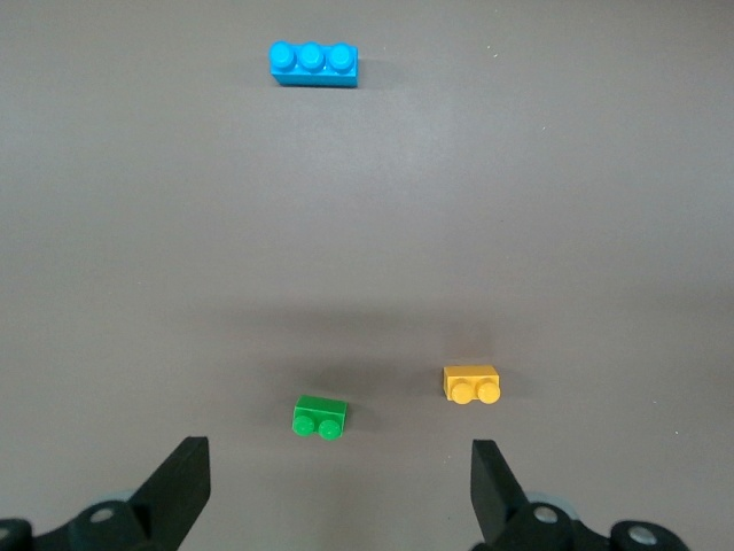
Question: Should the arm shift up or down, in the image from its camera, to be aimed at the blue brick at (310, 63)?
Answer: Up

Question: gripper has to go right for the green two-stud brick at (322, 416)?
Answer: No

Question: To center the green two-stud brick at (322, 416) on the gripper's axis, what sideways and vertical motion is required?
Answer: 49 mm left and 136 mm down

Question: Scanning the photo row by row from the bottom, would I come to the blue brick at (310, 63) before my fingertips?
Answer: No

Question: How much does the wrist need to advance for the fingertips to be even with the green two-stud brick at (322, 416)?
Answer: 368 mm

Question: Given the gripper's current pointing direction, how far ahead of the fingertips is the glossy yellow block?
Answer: 360 mm

